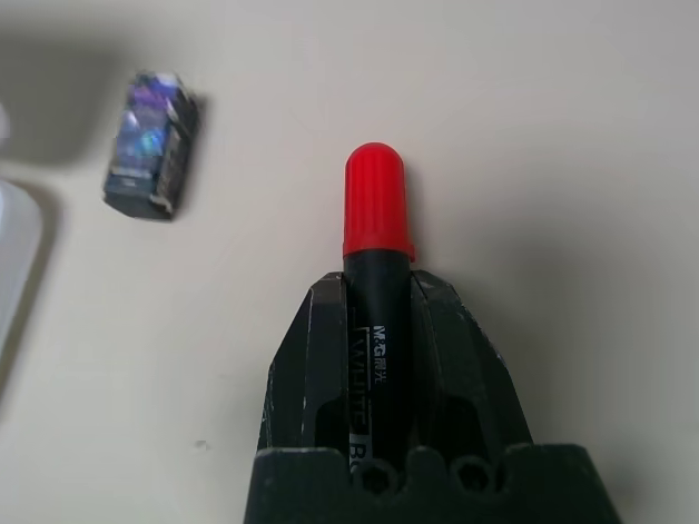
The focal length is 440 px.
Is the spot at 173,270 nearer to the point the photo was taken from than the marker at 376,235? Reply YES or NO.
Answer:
NO
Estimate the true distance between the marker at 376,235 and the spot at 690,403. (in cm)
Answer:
Approximately 10 centimetres
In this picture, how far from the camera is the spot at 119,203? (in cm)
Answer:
Approximately 13 centimetres
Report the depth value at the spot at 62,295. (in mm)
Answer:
Approximately 134 millimetres
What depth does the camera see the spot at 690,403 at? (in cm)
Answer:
Approximately 12 centimetres
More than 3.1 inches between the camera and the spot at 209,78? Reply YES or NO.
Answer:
YES
